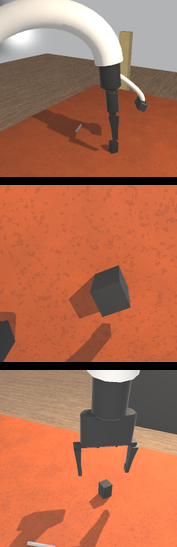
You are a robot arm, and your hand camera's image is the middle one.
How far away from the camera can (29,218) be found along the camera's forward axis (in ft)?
0.487

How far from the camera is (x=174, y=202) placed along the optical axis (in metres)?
0.129

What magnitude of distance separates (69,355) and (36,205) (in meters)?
0.145

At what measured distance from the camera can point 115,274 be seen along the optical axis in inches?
5.37

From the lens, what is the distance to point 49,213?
14.5cm

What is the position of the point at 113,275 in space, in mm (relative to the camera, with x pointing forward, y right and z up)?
(137, 19, -1)

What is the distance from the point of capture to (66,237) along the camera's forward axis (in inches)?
5.89

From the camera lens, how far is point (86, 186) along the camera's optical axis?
0.134m

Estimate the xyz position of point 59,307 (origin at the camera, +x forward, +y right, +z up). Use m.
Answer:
(0.175, -0.026, -0.031)

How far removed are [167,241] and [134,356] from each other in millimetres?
121

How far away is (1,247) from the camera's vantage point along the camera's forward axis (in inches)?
6.31

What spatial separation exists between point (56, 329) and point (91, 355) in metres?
0.046

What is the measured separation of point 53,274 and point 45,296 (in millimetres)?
23

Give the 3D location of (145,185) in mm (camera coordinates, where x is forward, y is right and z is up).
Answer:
(128, 40, 62)

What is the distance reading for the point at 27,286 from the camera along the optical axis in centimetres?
17.1

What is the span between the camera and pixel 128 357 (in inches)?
7.38
